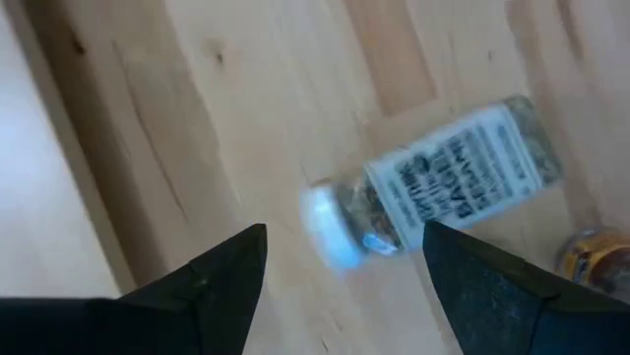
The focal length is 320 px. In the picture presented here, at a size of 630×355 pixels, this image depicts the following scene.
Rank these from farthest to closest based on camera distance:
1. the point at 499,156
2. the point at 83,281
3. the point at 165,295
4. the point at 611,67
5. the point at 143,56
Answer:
1. the point at 143,56
2. the point at 83,281
3. the point at 611,67
4. the point at 499,156
5. the point at 165,295

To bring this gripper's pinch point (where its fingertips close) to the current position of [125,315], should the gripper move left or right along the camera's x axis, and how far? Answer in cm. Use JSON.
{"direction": "left", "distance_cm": 3.3}

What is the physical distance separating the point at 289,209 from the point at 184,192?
0.238ft

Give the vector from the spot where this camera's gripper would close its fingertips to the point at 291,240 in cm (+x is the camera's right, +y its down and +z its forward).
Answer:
(-2.6, 1.9, 9.4)

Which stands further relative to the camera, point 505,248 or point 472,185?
point 505,248

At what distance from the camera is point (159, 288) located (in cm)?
6.2

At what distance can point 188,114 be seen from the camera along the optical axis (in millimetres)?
202

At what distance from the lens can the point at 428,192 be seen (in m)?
0.129

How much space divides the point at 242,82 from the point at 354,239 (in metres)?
0.118

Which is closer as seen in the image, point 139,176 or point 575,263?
point 575,263

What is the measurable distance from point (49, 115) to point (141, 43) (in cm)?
6.8

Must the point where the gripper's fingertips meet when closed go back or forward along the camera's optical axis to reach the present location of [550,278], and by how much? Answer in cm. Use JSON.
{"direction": "back", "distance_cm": 4.5}

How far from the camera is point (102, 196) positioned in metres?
0.223

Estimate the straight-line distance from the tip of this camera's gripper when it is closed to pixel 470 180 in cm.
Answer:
5.9

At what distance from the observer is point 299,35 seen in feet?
0.600

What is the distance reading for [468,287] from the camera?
8.0 cm

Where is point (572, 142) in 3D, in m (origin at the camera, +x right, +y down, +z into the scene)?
(0.135, -0.020, 0.167)

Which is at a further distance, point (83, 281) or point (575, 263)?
point (83, 281)

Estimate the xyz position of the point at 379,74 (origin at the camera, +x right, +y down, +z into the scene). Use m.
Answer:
(0.035, -0.059, 0.178)

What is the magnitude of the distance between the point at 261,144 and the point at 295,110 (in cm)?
3.0

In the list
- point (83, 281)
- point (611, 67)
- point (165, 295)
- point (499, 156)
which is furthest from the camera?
point (83, 281)

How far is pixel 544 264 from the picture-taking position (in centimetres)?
17.8

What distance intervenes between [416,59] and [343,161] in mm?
69

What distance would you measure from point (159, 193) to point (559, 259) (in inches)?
9.67

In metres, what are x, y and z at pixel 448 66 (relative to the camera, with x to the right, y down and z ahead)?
(0.071, -0.061, 0.172)

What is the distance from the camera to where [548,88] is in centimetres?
16.5

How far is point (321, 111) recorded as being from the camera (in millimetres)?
187
